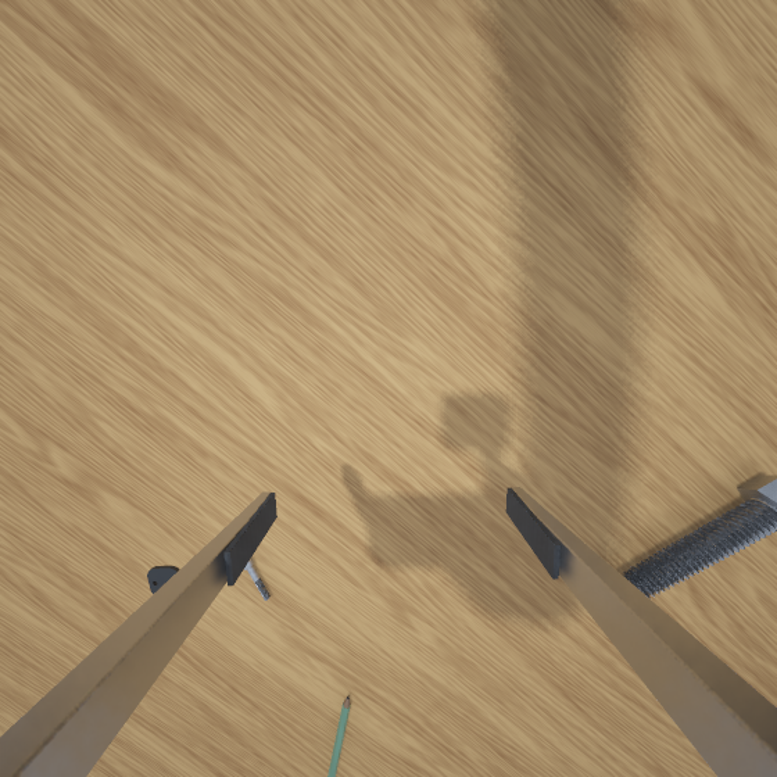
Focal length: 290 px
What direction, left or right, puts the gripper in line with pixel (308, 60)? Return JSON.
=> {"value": "left"}
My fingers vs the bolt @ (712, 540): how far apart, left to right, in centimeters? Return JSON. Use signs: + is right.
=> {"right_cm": 21.2}
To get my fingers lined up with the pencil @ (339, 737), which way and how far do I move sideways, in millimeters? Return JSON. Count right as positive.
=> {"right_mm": -44}
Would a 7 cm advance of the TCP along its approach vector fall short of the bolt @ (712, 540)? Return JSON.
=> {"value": false}
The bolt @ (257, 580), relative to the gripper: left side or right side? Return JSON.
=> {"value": "left"}
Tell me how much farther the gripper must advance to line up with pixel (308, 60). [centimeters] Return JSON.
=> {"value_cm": 8.1}
